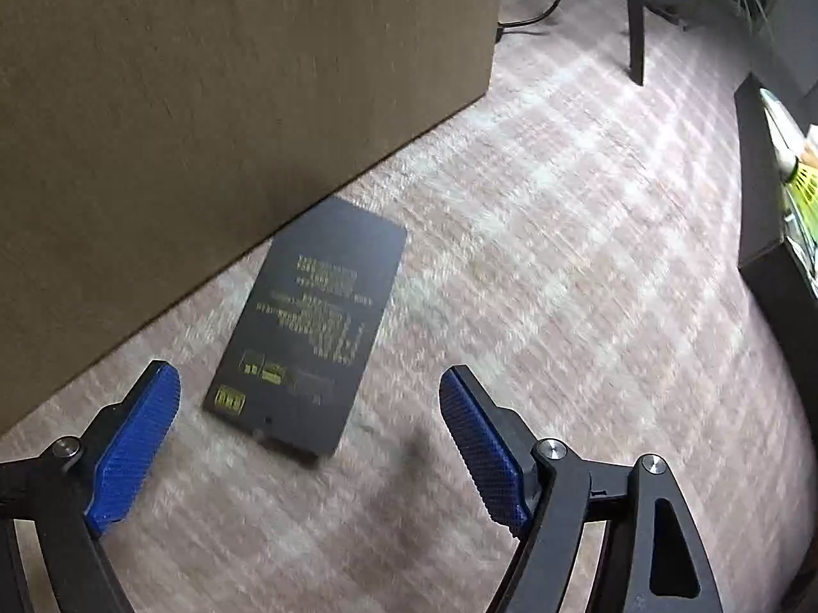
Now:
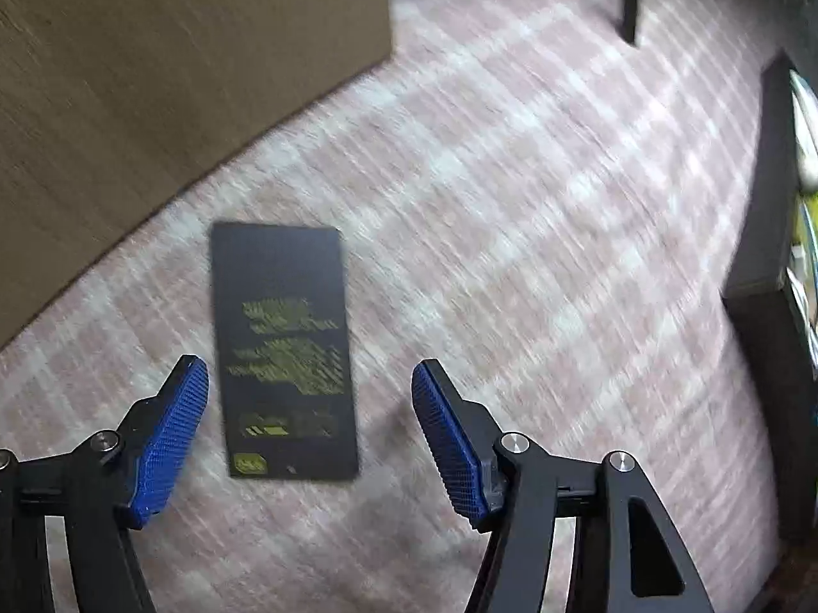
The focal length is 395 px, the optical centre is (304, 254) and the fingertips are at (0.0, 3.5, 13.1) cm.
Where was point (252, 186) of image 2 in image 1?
[399, 187]
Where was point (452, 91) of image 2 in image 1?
[533, 121]
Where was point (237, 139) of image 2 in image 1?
[385, 149]
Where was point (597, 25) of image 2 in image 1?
[613, 71]
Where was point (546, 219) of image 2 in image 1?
[615, 213]
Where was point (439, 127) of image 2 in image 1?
[531, 147]
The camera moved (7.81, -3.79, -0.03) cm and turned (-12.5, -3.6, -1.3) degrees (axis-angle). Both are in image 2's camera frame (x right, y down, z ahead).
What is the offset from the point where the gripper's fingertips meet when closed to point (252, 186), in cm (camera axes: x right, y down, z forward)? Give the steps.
Match in image 1: (399, 187)
Lens distortion: small
Corrected for the turn = (399, 187) rotated by (12.5, 3.6, 1.3) degrees = (436, 94)
Shift in x = 436 - 252 = 184 px
Pixels from centre = 436 - 304 = 132 px
Depth = (focal length * move right - pixels from centre * move ahead) / shift = (395 * 7.81 - 132 * (-0.03)) / 184 = (3084.95 - (-3.96)) / 184 = 3088.91 / 184 = 16.8 cm
Right of the camera = (x - centre x) * depth / focal length = (252 - 304) * 16.8 / 395 = -2.2 cm
Down from the camera = (y - centre y) * depth / focal length = (186 - 254) * 16.8 / 395 = -2.9 cm
From the fingertips = (right, down, depth) - fingertips = (-2.2, -2.9, 16.8) - (0.0, 3.5, 13.1) = (-2.2, -6.4, 3.7) cm
Would closing now pinch that exact spot? no
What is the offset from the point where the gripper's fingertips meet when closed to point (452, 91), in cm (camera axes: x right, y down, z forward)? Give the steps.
Match in image 1: (533, 121)
Lens distortion: too large to triangulate
Depth: about 16.3 cm
Right of the camera: about 6.9 cm
Down from the camera: about -7.6 cm
From the fingertips = (right, down, depth) - fingertips = (6.9, -7.6, 16.3) - (0.0, 3.5, 13.1) = (6.9, -11.1, 3.2) cm
Would closing now pinch that exact spot? no
